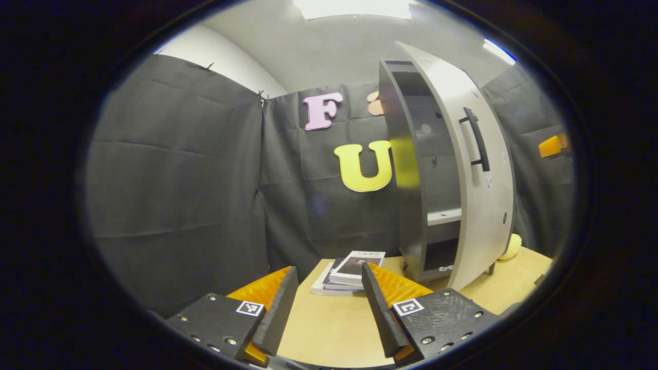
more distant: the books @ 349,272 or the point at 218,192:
The point at 218,192
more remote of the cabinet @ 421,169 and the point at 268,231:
The point at 268,231
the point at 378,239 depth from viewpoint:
39.0 inches
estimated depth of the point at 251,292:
3.5 inches
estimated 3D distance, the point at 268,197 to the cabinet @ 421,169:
40.1 inches
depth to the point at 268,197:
44.9 inches
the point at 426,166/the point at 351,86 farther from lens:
The point at 351,86
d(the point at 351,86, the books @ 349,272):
59.3 inches
